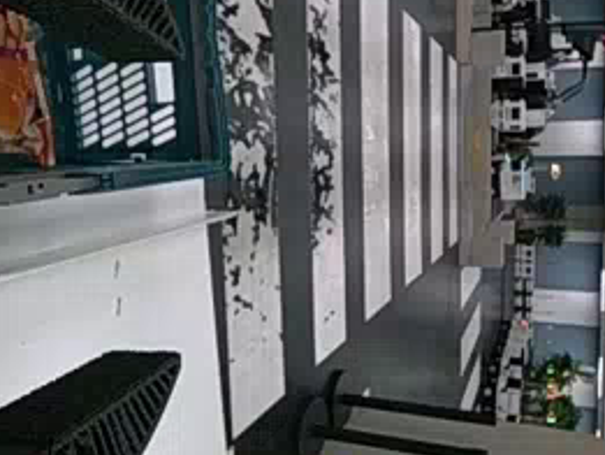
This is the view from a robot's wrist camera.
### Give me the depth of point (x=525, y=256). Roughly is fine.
504 inches

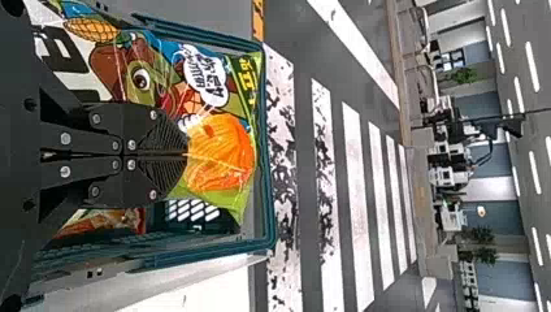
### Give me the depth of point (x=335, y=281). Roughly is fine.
97 inches

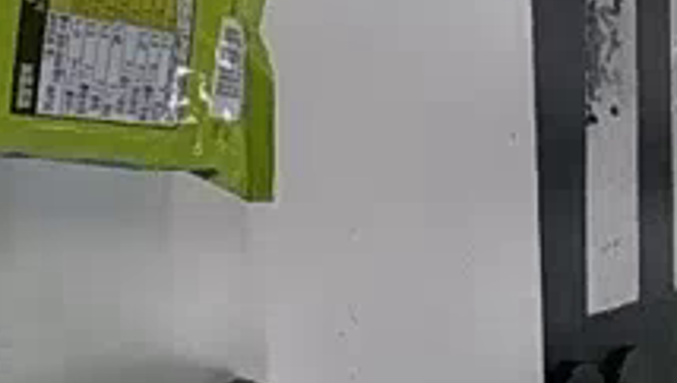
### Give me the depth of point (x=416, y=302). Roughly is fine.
18 inches

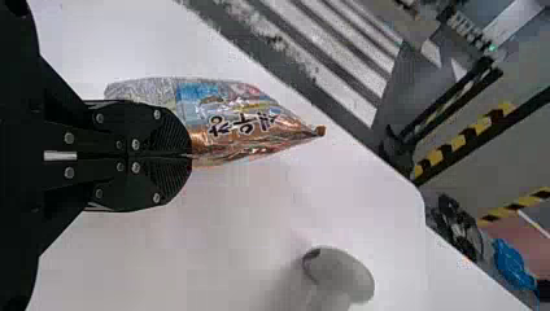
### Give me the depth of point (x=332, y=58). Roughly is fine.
115 inches

